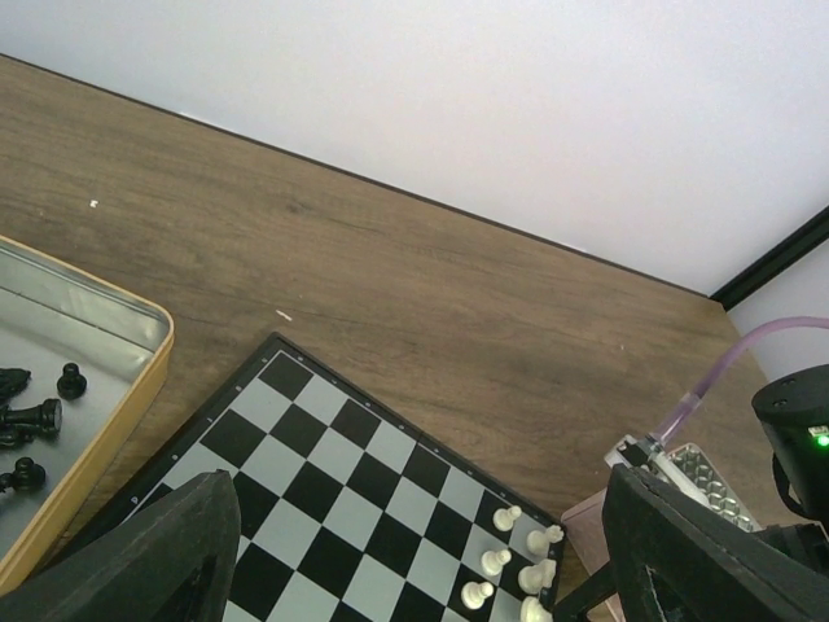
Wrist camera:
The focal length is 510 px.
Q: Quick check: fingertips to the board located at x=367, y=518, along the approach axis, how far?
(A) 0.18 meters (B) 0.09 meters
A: A
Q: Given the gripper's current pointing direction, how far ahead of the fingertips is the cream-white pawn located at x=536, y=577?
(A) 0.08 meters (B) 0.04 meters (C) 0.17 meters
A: C
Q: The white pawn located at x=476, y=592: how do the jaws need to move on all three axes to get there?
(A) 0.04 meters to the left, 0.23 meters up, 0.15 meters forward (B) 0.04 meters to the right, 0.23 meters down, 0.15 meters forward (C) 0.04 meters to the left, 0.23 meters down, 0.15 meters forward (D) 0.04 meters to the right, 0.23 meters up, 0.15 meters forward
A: B
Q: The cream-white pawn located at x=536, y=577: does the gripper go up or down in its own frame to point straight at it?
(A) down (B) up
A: A
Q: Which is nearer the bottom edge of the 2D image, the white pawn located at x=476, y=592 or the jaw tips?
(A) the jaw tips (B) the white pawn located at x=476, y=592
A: B
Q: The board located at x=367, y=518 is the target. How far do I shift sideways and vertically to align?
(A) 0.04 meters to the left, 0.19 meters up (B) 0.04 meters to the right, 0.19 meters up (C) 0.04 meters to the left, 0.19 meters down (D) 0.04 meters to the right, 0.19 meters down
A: C
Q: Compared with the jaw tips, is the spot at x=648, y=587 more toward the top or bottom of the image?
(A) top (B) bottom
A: B
